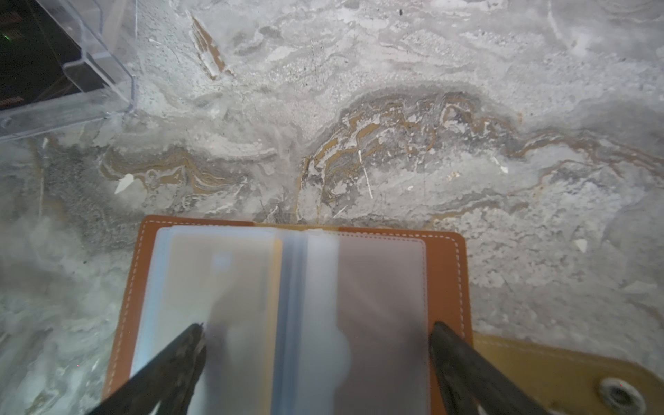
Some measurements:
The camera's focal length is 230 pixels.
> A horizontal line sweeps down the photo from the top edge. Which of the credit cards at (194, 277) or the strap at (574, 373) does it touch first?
The credit cards.
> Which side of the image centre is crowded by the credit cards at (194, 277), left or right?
Left.
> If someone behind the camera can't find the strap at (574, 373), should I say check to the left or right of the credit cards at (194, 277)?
Right.
